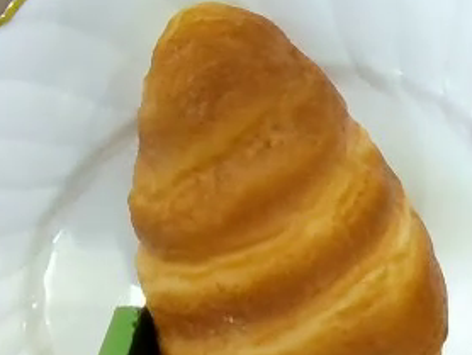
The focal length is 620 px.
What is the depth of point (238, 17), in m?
0.119
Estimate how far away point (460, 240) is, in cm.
17.5
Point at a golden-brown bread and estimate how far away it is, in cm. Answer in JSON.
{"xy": [294, 286], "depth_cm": 12.1}
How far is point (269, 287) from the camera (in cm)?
12.1
